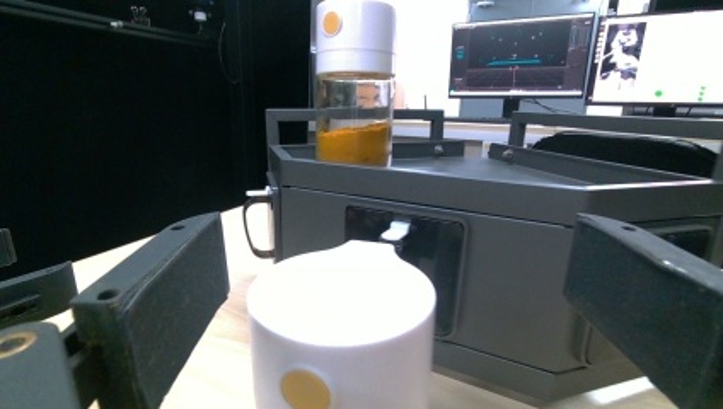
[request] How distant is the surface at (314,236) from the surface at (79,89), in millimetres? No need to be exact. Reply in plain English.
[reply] The estimated distance from the surface at (314,236) to the surface at (79,89) is 1280 mm.
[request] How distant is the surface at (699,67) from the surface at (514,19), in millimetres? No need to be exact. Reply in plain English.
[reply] The estimated distance from the surface at (699,67) to the surface at (514,19) is 725 mm.
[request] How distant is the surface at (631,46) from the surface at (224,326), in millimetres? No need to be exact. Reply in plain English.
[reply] The estimated distance from the surface at (631,46) to the surface at (224,326) is 1823 mm.
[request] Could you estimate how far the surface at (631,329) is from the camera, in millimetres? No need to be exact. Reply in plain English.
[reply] The distance between the lens and the surface at (631,329) is 80 mm.
